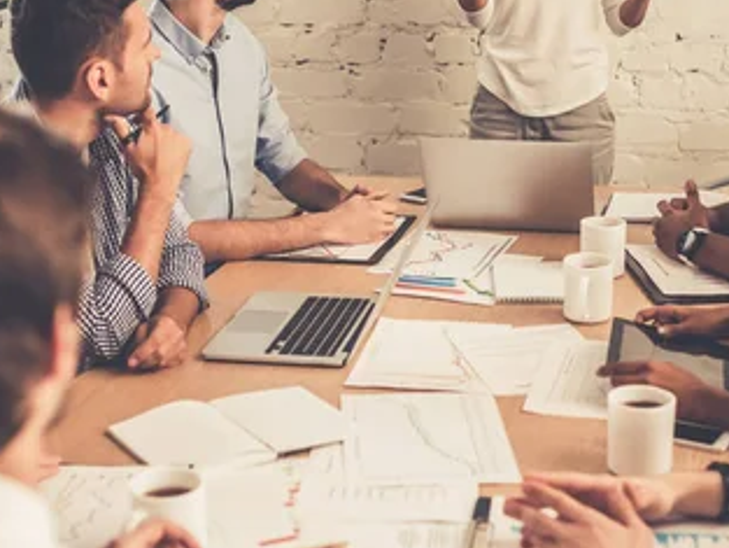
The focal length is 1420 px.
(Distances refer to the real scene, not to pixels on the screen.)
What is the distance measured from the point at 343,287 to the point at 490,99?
1.42m

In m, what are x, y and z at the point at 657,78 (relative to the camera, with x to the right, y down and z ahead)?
(0.79, -0.53, 3.77)

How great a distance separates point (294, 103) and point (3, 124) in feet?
10.5

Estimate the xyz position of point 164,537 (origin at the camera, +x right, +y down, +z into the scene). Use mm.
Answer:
(-190, 250, 1364)

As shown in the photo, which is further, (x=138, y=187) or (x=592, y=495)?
(x=138, y=187)

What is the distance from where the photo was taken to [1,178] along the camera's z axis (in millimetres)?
782

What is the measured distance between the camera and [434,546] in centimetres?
141

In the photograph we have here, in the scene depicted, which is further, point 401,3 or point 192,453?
point 401,3

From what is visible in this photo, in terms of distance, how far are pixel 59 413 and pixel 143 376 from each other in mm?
183

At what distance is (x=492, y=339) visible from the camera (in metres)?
2.02

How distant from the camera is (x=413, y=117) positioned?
3.94 meters

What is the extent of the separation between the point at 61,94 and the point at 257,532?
1008 mm

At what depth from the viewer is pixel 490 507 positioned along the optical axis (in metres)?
1.49

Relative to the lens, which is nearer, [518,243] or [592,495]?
[592,495]

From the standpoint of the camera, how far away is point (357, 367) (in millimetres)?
1912

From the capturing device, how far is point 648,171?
3.86m

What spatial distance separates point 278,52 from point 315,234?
61.8 inches

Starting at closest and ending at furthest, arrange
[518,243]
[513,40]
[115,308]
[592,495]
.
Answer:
[592,495], [115,308], [518,243], [513,40]

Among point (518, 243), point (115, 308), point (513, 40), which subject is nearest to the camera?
point (115, 308)

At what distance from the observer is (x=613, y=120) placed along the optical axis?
3.66 m

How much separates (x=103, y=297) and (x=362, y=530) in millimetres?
690

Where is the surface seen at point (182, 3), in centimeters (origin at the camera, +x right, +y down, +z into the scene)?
(-37, -55, 286)

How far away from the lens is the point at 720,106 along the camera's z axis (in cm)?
377
